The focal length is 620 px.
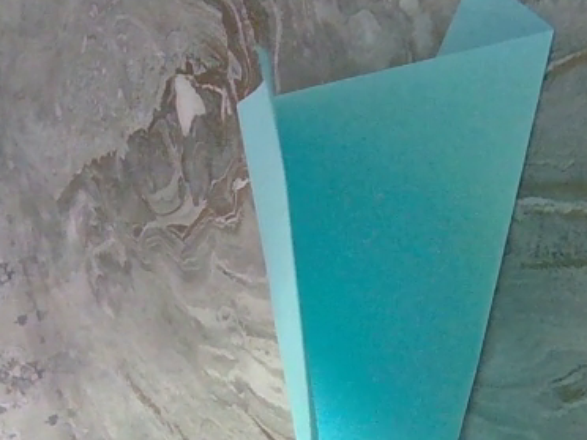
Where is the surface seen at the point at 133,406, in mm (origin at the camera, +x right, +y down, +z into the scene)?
(-97, 113, 370)

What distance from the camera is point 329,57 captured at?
0.434 ft

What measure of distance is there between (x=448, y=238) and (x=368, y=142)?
2.4cm

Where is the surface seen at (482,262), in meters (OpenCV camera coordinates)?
(0.033, 0.008, 0.107)

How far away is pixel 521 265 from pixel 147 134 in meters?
0.169

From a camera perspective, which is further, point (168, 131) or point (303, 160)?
point (168, 131)

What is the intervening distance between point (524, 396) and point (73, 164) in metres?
0.300

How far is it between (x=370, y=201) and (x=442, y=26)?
0.114 ft

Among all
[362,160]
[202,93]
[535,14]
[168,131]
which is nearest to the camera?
[535,14]

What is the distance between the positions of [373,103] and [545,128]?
3.5 cm

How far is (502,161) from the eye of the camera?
3.88 inches

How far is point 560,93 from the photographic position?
88mm

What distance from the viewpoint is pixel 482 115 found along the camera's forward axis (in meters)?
0.099

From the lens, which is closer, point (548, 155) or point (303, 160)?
point (548, 155)

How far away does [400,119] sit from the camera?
0.113 metres

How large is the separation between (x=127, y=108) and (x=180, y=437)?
15.9cm

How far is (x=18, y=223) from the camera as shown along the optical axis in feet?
1.966

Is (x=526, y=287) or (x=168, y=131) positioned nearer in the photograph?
(x=526, y=287)

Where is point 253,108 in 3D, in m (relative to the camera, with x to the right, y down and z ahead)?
(-0.010, -0.028, 0.156)

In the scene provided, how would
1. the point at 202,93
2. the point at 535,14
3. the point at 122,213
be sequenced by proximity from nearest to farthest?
the point at 535,14 → the point at 202,93 → the point at 122,213

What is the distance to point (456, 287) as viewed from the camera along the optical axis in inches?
4.40

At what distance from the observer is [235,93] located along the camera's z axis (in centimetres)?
17.1

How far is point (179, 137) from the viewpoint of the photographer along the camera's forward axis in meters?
0.212
